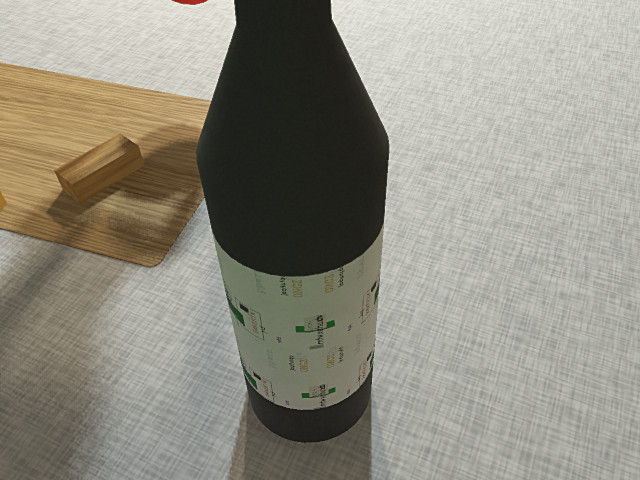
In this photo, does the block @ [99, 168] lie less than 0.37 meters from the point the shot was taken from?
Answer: no
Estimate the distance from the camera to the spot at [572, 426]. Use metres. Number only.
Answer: 0.353
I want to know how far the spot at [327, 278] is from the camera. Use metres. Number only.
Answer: 0.245
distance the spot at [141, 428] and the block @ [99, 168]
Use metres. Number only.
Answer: 0.224
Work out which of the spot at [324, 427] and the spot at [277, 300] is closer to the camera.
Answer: spot at [277, 300]
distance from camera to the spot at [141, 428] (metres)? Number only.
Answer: 0.359
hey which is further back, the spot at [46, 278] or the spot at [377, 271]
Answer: spot at [46, 278]
